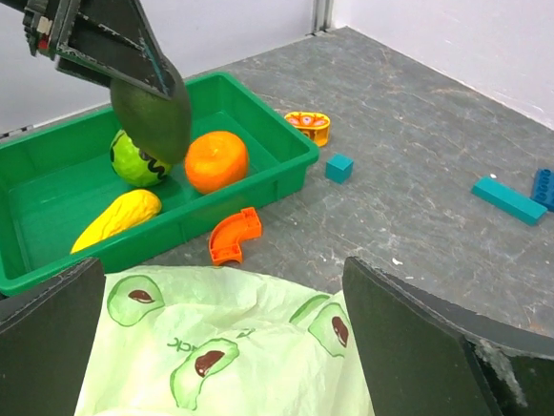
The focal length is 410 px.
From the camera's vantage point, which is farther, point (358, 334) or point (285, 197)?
point (285, 197)

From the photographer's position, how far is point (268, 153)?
57.8 centimetres

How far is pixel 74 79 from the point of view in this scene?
2.274 feet

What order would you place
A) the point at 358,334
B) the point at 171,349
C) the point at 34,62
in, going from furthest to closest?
the point at 34,62
the point at 171,349
the point at 358,334

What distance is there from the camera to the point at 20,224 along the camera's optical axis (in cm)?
47.5

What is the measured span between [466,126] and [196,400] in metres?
0.560

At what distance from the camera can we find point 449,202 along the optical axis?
52.2 centimetres

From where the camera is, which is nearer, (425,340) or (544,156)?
(425,340)

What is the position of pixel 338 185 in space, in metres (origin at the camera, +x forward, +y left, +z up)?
(0.540, -0.076, 0.028)

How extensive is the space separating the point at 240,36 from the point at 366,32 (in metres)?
0.250

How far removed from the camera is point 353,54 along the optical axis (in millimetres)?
792

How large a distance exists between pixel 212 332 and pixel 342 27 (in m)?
0.777

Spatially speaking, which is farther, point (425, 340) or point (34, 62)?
point (34, 62)

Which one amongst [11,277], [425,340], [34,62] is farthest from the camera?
[34,62]

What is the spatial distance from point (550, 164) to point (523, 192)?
0.076 meters

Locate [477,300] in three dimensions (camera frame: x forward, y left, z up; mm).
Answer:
(428, -195, -91)

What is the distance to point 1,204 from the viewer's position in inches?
18.15

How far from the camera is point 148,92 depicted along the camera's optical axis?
27.4 cm

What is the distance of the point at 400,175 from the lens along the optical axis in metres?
0.556

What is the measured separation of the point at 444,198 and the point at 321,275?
0.642 feet

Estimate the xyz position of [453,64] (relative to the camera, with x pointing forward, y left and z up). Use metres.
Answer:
(0.721, -0.287, 0.236)

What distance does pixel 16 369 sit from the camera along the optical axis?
0.081m

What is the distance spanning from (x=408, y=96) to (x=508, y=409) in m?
0.678
